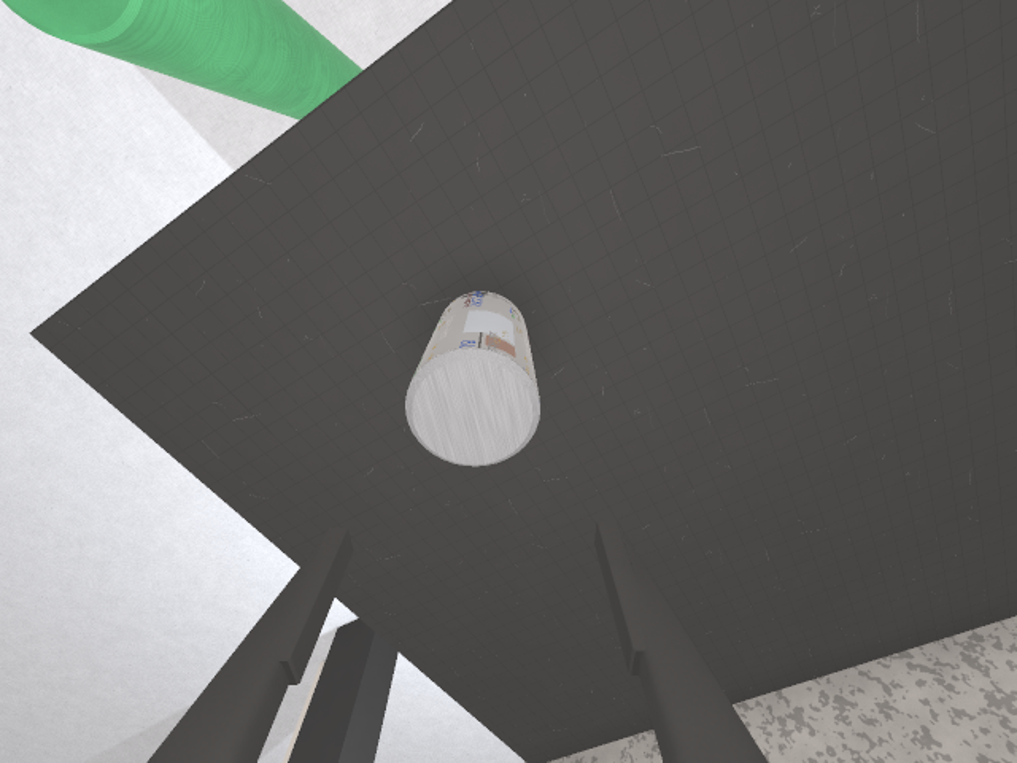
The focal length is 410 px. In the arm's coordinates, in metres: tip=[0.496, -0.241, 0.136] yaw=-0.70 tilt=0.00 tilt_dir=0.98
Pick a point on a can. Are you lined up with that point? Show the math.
Can: pixel (475, 383)
Where the gripper would land: (484, 400)
Offset right in the image: about -0.004 m
Offset up in the image: about 0.009 m
Image right, in the arm's axes = (cos(yaw), sin(yaw)) = (cos(-0.70), sin(-0.70)) = (0.765, -0.644)
Image up, in the arm's axes = (-sin(yaw), cos(yaw)) = (0.644, 0.765)
Move = offset right * image right + offset up * image up = -0.004 * (0.765, -0.644) + 0.009 * (0.644, 0.765) = (0.003, 0.009) m
Target = tip + move = (0.496, -0.241) + (0.003, 0.009) = (0.499, -0.232) m
Distance to move = sqrt(0.003^2 + 0.009^2) = 0.009 m
Lined up (within 0.02 m)? 0.009 < 0.02, so yes
